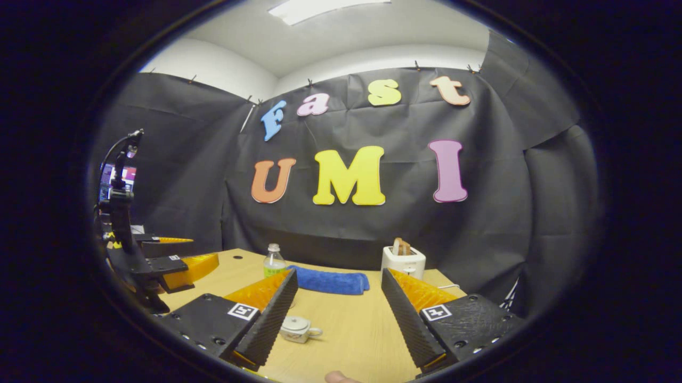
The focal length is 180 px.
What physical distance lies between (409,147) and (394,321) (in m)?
0.750

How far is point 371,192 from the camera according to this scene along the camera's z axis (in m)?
0.732

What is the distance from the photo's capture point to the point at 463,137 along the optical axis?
0.589 m

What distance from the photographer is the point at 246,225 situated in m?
0.902

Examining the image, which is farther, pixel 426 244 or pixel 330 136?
pixel 330 136

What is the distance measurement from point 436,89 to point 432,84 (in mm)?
65

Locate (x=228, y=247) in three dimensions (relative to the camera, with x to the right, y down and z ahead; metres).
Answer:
(-0.754, 0.391, 0.916)

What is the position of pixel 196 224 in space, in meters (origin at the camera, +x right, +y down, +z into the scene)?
(-0.937, 0.212, 0.798)

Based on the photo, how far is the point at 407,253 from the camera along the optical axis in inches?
20.27

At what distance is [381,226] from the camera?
0.688 metres

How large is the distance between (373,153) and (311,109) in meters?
0.579

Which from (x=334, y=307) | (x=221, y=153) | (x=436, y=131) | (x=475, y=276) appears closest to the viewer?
(x=334, y=307)

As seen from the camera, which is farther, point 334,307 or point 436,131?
point 436,131

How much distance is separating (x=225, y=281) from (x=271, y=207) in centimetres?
51.5

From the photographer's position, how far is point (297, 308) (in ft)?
1.220

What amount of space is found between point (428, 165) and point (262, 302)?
2.416ft

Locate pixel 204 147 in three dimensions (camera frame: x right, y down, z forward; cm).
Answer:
(-98.7, -39.4, 89.4)

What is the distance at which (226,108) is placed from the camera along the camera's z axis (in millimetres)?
1024

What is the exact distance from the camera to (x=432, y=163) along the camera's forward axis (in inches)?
25.17

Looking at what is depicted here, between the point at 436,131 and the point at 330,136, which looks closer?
the point at 436,131

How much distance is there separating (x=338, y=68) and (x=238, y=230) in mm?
2105

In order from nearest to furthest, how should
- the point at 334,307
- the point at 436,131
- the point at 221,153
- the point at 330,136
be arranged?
the point at 334,307
the point at 436,131
the point at 330,136
the point at 221,153

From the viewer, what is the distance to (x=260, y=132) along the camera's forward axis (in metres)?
1.089
